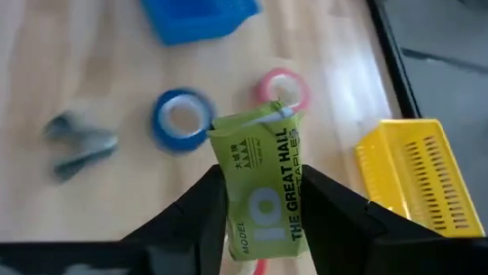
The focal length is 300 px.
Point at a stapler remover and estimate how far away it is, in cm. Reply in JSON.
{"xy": [79, 146], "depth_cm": 25.6}
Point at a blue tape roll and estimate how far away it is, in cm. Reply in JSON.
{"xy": [182, 118], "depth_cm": 30.6}
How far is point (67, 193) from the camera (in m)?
0.24
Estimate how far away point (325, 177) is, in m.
0.09
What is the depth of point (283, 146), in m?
0.09
